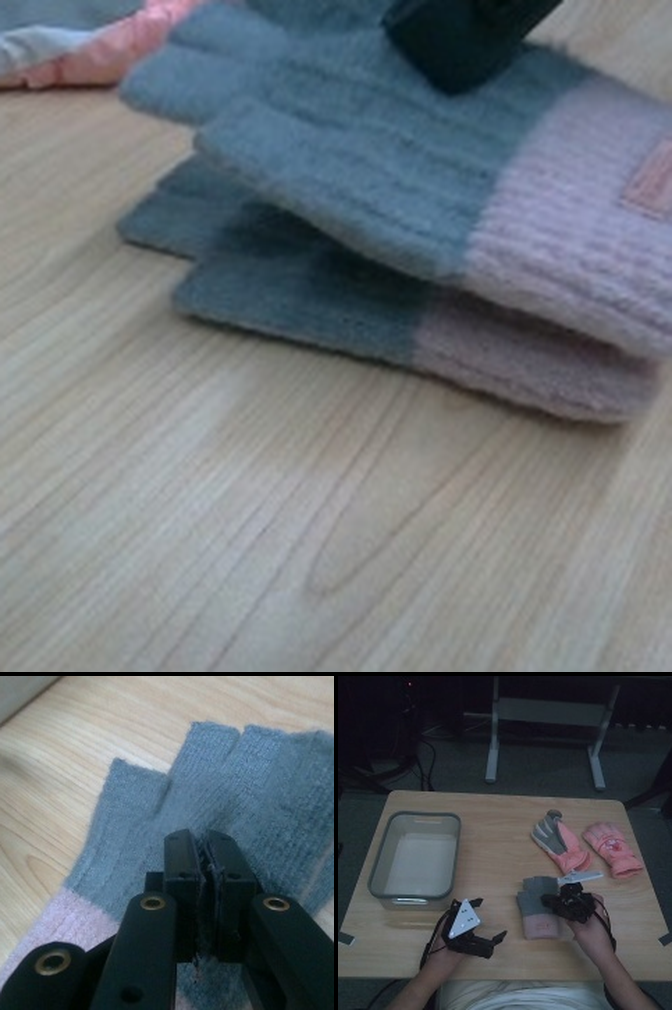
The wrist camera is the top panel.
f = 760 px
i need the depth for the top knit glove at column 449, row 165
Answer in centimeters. approx. 17.7 cm
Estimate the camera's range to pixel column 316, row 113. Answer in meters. approx. 0.183 m
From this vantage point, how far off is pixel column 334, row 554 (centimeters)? approx. 14.9 cm
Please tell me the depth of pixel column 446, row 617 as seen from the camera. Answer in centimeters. approx. 14.1 cm
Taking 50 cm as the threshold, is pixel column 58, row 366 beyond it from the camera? no
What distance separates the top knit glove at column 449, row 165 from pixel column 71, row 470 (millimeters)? approx. 109 mm
